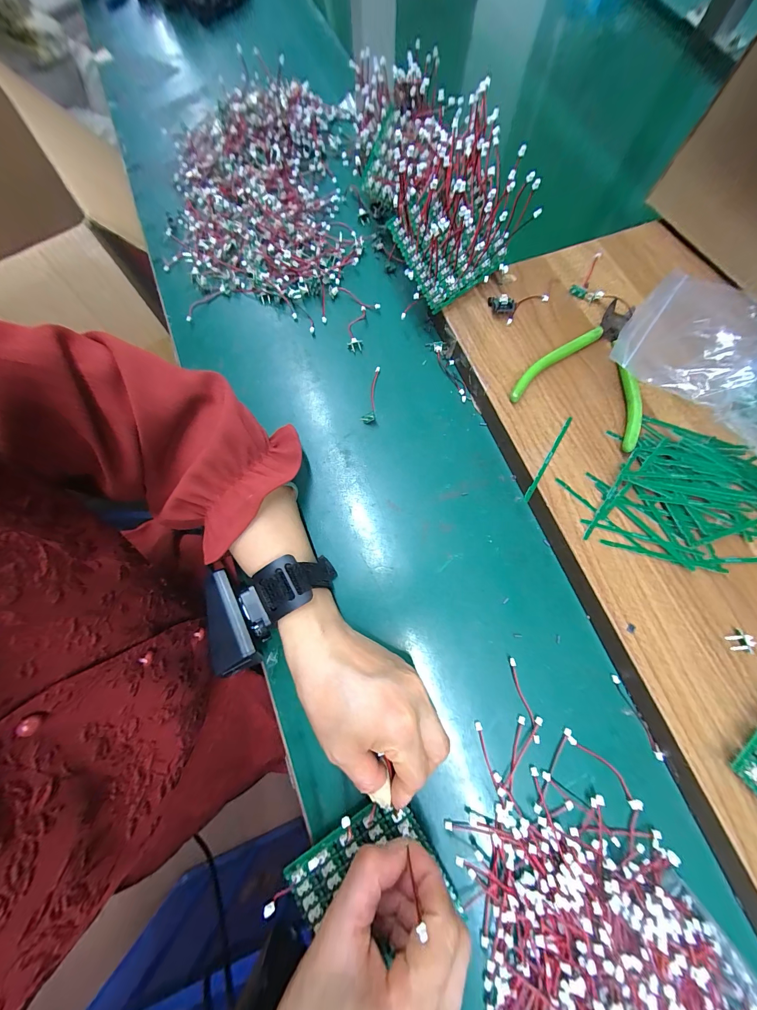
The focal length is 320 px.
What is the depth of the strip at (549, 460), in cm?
26.8
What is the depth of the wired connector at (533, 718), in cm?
24.1
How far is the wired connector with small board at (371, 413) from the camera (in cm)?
31.8
